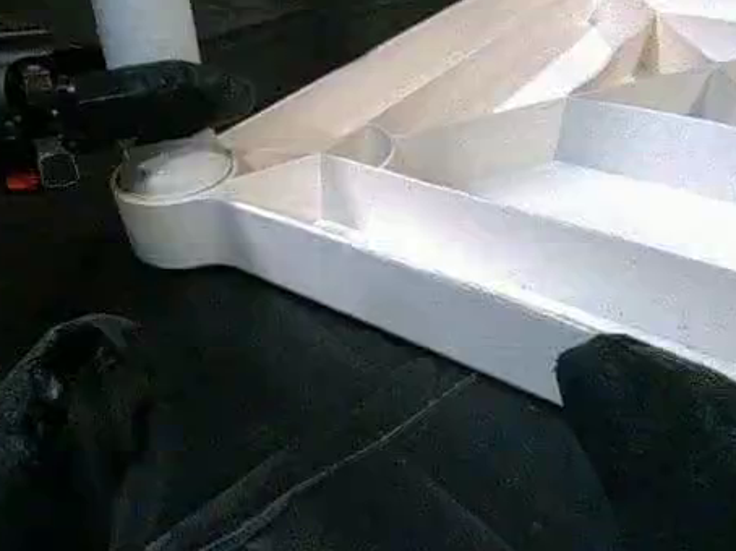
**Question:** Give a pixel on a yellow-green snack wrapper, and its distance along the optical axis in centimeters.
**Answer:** No yellow-green snack wrapper in view, so I can't say.

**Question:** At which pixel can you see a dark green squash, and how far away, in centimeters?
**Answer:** I don't see a dark green squash.

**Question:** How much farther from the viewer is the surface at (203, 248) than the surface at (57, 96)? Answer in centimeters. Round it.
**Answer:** Something like 6 cm.

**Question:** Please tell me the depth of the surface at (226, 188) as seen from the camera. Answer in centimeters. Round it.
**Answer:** I'd say 27 cm.

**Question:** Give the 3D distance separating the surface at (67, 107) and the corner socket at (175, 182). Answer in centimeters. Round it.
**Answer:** Roughly 6 cm.

